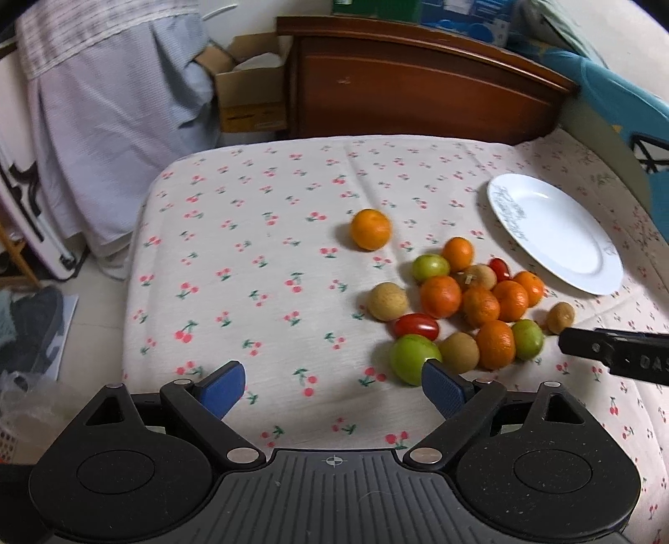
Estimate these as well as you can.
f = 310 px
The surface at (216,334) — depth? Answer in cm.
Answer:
20.2 centimetres
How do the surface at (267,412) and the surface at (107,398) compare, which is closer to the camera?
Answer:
the surface at (107,398)
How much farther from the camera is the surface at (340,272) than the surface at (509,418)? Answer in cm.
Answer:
16.3 centimetres
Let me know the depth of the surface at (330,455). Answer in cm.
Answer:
6.1 centimetres
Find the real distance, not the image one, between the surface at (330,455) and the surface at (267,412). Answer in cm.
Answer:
12.4 centimetres
